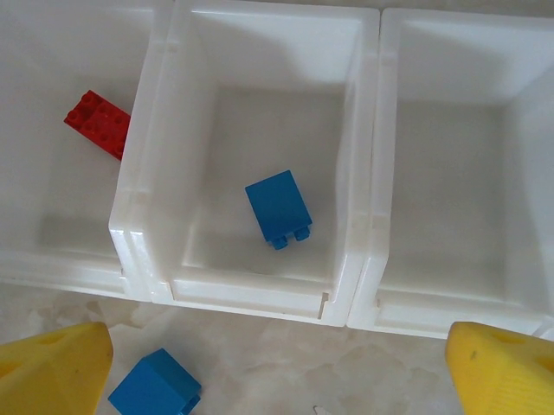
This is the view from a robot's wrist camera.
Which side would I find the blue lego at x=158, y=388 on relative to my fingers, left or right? left
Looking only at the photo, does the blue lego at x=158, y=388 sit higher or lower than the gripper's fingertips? lower
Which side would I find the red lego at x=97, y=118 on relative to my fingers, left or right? left
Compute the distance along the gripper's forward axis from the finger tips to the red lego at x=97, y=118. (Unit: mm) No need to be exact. 187 mm
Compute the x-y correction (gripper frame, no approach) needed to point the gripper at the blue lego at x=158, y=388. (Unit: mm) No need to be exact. left 71 mm, down 111 mm
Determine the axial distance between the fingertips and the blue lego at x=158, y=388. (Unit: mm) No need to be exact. 67 mm
